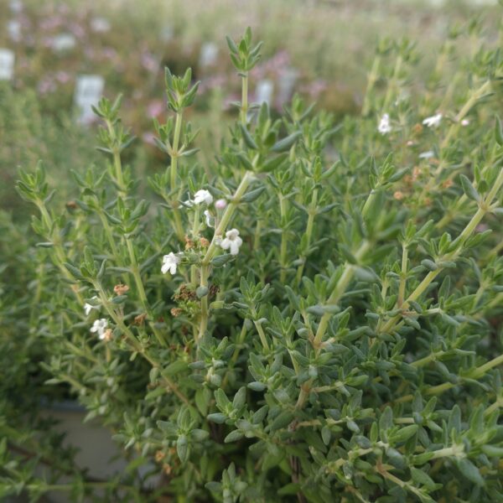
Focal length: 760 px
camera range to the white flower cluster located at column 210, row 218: 0.226 m
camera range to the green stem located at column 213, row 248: 0.218 m
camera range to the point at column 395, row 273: 0.228 m
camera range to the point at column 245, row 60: 0.232 m
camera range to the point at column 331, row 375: 0.229 m
